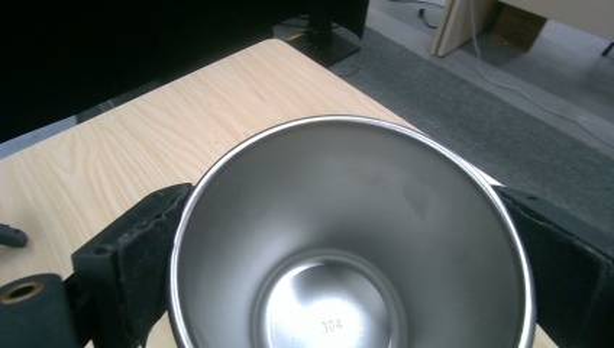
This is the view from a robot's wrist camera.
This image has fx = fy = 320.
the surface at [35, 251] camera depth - 31.4 centimeters
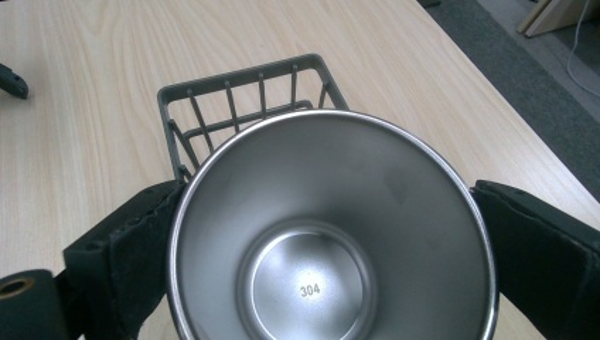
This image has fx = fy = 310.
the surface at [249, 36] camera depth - 32.9 centimeters
